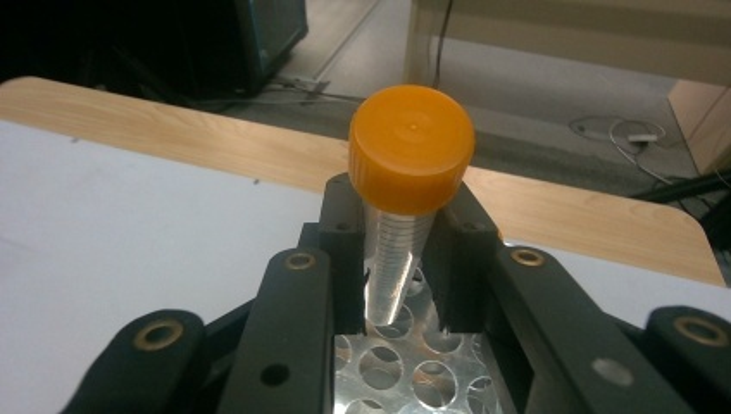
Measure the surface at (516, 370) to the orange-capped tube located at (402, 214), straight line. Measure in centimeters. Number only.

3.5

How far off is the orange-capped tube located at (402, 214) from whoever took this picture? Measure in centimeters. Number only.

7.4

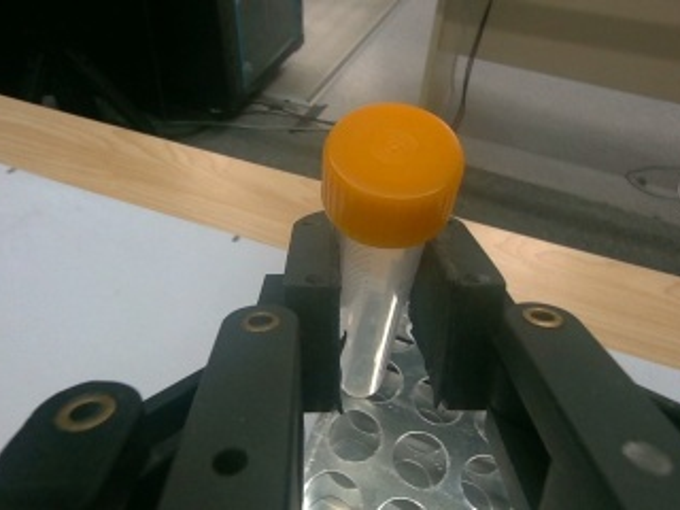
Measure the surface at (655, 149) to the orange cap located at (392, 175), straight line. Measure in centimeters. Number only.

201.4

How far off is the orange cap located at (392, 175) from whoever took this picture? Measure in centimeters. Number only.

5.9

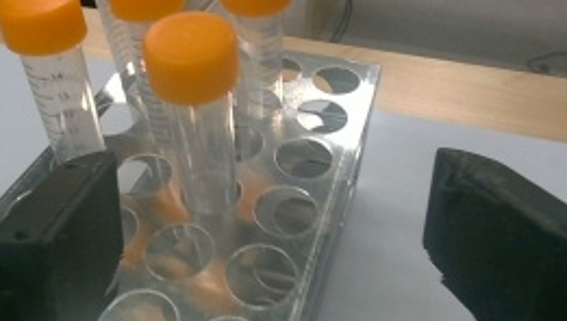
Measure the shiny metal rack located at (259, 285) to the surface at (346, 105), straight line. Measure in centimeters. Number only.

8.4

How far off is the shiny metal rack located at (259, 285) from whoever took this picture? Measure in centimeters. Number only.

12.3

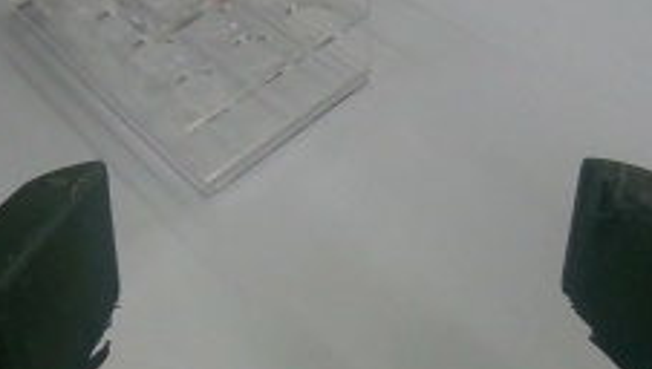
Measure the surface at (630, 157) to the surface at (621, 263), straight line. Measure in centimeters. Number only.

14.6

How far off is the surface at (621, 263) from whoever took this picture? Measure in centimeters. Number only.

8.7

